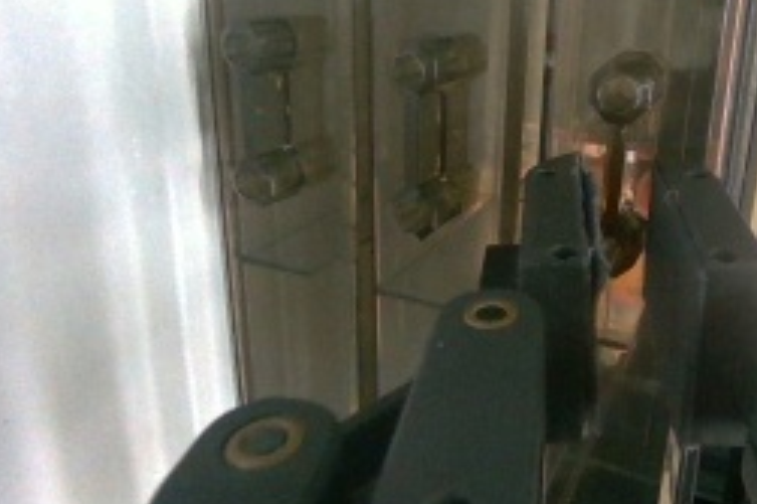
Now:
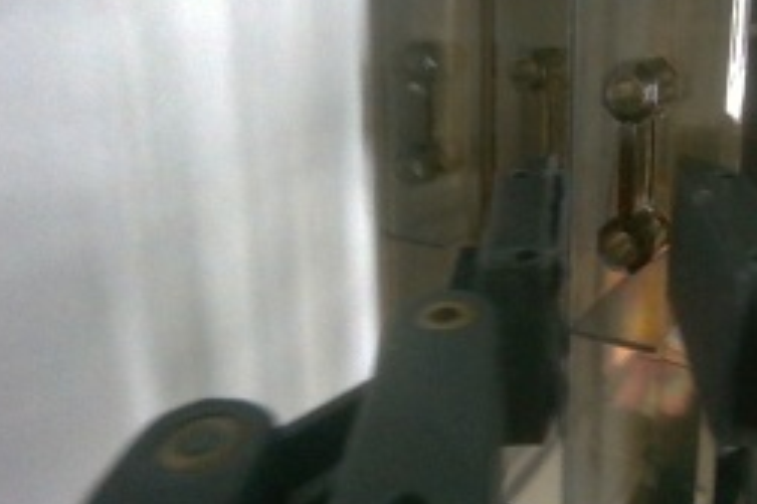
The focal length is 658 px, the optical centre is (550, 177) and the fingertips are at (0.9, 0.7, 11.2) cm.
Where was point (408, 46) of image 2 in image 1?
[258, 22]
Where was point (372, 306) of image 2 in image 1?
[228, 339]
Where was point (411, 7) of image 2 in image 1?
out of view
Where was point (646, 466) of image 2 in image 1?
out of view
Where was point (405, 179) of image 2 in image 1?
[261, 191]
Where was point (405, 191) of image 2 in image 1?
[259, 208]
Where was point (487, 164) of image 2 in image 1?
[363, 167]
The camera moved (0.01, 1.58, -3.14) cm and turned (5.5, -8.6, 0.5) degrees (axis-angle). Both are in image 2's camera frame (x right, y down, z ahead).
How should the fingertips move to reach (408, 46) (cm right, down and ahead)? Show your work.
In image 1: (258, 22)
Lens distortion: small
Without the rotation = (258, 22) rotated by (-5.5, 8.6, -0.5) degrees = (373, 96)
Parallax in y = 96 - 46 = 50 px
Pixels from centre = 96 - 177 = -81 px
Depth = (focal length * move down - pixels from centre * move ahead) / parallax = (658 * 1.58 - (-81) * (-3.14)) / 50 = (1039.64 - 254.34) / 50 = 785.3 / 50 = 15.7 cm
Right of the camera = (x - centre x) * depth / focal length = (408 - 550) * 15.7 / 658 = -3.4 cm
Down from the camera = (y - centre y) * depth / focal length = (46 - 177) * 15.7 / 658 = -3.1 cm
From the fingertips = (right, down, depth) - fingertips = (-3.4, -3.1, 15.7) - (0.9, 0.7, 11.2) = (-4.3, -3.8, 4.5) cm
Would the fingertips close on that exact spot? no
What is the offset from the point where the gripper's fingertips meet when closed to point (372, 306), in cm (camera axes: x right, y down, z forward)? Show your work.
In image 1: (228, 339)
Lens distortion: small
Without the rotation = (228, 339) rotated by (-5.5, 8.6, -0.5) degrees = (337, 398)
Parallax in y = 398 - 306 = 92 px
Pixels from centre = 398 - 177 = 221 px
Depth = (focal length * move down - pixels from centre * move ahead) / parallax = (658 * 1.58 - 221 * (-3.14)) / 92 = (1039.64 - (-693.94)) / 92 = 1733.58 / 92 = 18.8 cm
Right of the camera = (x - centre x) * depth / focal length = (372 - 550) * 18.8 / 658 = -5.1 cm
Down from the camera = (y - centre y) * depth / focal length = (306 - 177) * 18.8 / 658 = 3.7 cm
From the fingertips = (right, down, depth) - fingertips = (-5.1, 3.7, 18.8) - (0.9, 0.7, 11.2) = (-6.0, 3.0, 7.6) cm
Would the fingertips close on that exact spot? no
